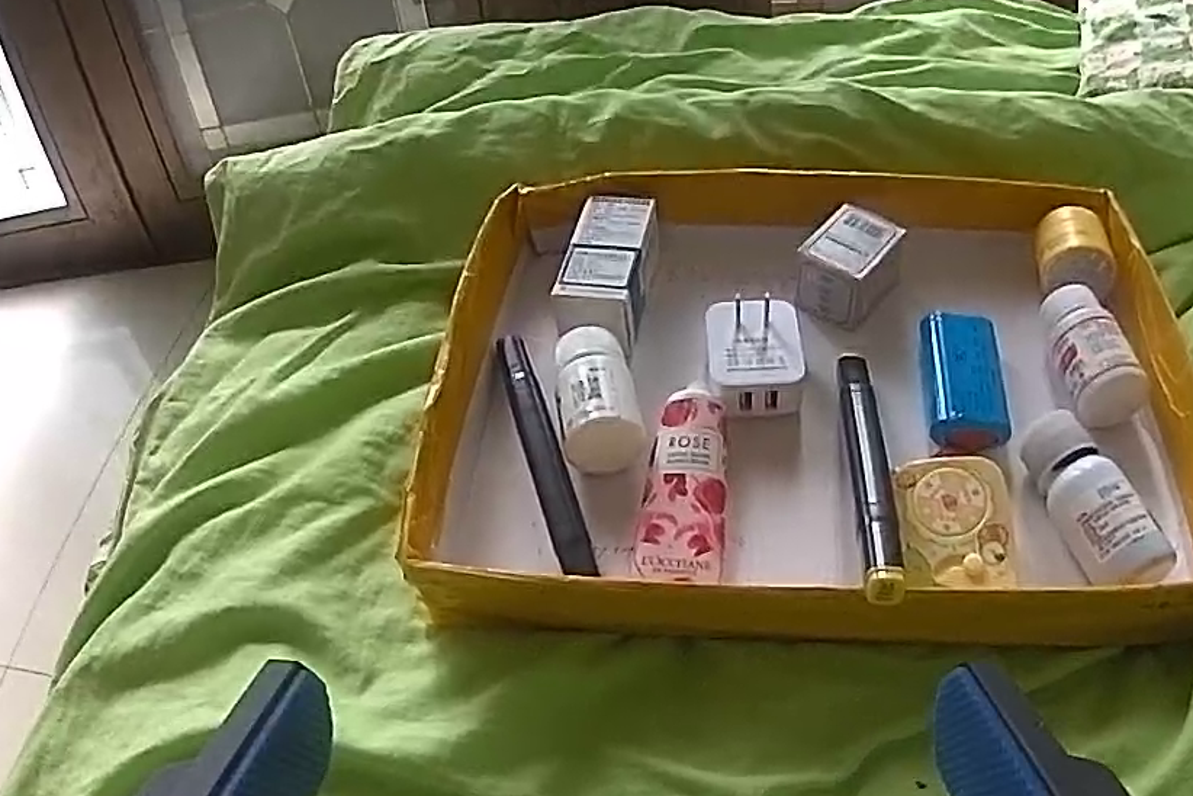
If the camera had to face the blue battery at (961, 374) squarely, which way would it rotate, left or right?
right
If crop_x is updated from the blue battery at (961, 374)'s center x to the rose tube's center x, does the crop move toward the right or left?
left
After a 90-degree clockwise rotation of the image, is the yellow-capped bottle at (1076, 240) positioned above or below the white charger?
below
A horizontal line sweeps down the photo from the top edge. Which of the rose tube or the white charger does it touch first?
the white charger
Suppose the picture is spun 180°: on which side of the rose tube does the yellow-capped bottle at (1076, 240) land, right or left?
left
